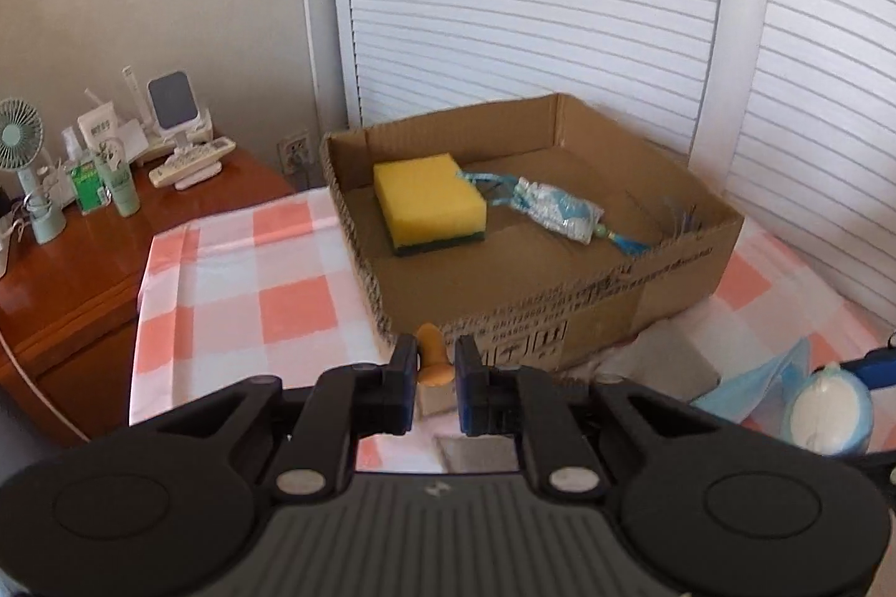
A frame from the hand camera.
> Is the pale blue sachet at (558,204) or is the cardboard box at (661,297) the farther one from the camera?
pale blue sachet
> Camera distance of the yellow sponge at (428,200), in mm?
341
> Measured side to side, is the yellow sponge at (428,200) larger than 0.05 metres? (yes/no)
Yes
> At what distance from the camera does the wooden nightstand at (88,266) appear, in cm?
45.0
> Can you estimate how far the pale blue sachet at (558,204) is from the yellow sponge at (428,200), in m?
0.099
